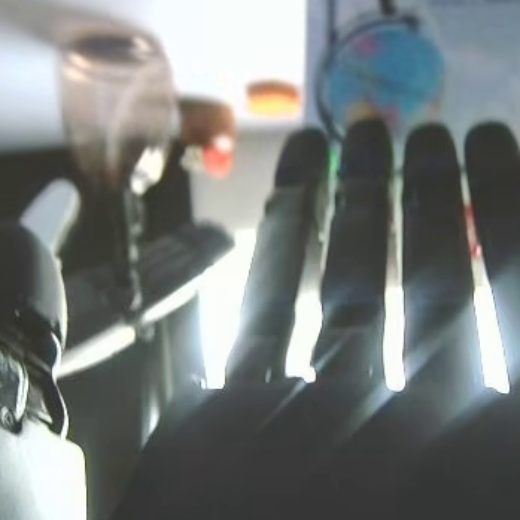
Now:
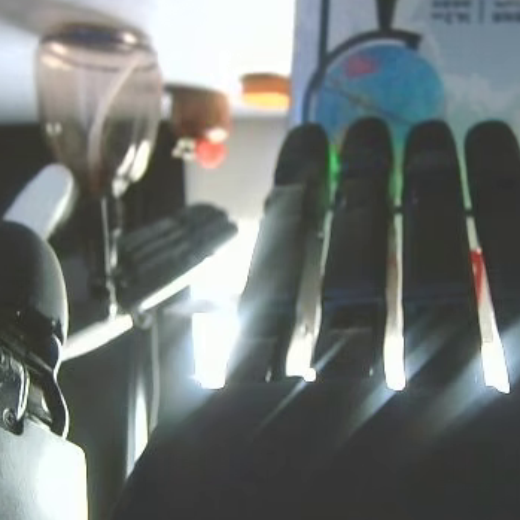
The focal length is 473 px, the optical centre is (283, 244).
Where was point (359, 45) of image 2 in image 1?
[365, 32]
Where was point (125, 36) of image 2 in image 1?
[141, 45]
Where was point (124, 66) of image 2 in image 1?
[140, 74]
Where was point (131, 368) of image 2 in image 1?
[143, 382]
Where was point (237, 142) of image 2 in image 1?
[239, 155]
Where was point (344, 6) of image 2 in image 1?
out of view
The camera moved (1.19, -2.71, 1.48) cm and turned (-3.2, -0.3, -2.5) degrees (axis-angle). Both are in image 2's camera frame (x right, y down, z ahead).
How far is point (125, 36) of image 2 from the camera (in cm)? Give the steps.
Match in image 1: (141, 45)
Lens distortion: small
Corrected for the turn = (141, 45) rotated by (3.2, 0.3, 2.5) degrees = (150, 7)
Disparity in y = 7 - 36 = -29 px
Pixels from centre = 7 - 244 = -237 px
Depth = (focal length * move down - pixels from centre * move ahead) / disparity = (473 * (-2.71) - (-237) * 1.48) / (-29) = (-1281.83 - (-350.76)) / (-29) = -931.07 / (-29) = 32.1 cm
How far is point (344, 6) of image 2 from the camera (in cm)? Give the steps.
Match in image 1: out of view, so can't triangulate
Depth: about 20.5 cm
